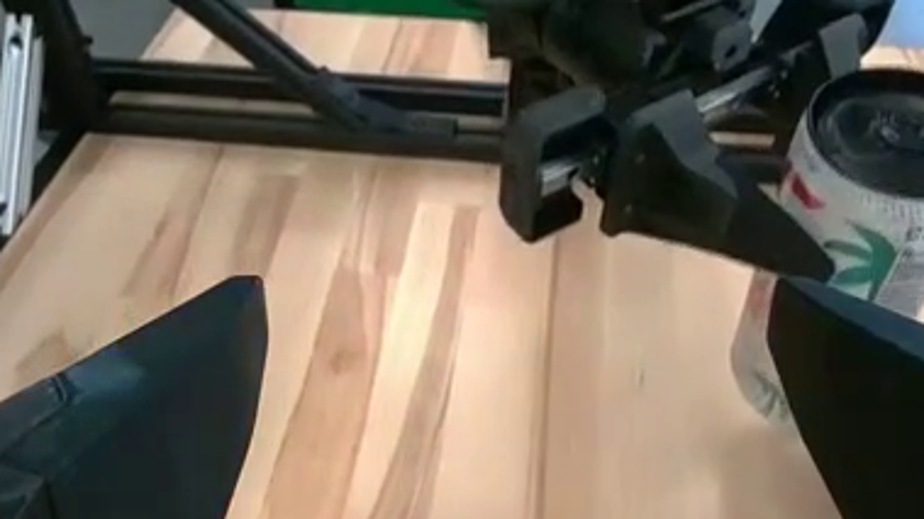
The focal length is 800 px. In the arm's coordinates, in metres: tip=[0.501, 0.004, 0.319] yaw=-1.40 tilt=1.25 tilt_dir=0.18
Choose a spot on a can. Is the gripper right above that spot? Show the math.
Can: at (898, 149)
Where the gripper would land: below the image
Gap right in the image ~ 0.119 m
Gap up in the image ~ 0.120 m
Image right, in the arm's axes = (cos(yaw), sin(yaw)) = (cos(-1.40), sin(-1.40)) = (0.170, -0.985)
Image up, in the arm's axes = (-sin(yaw), cos(yaw)) = (0.985, 0.170)
Move = gap right * image right + gap up * image up = 0.119 * (0.170, -0.985) + 0.120 * (0.985, 0.170) = (0.138, -0.097) m
New position = tip + move = (0.501, 0.004) + (0.138, -0.097) = (0.639, -0.093) m
Length of the move = sqrt(0.138**2 + (-0.097)**2) = 0.169 m
Lined up (within 0.02 m)? 0.169 >= 0.02, so no
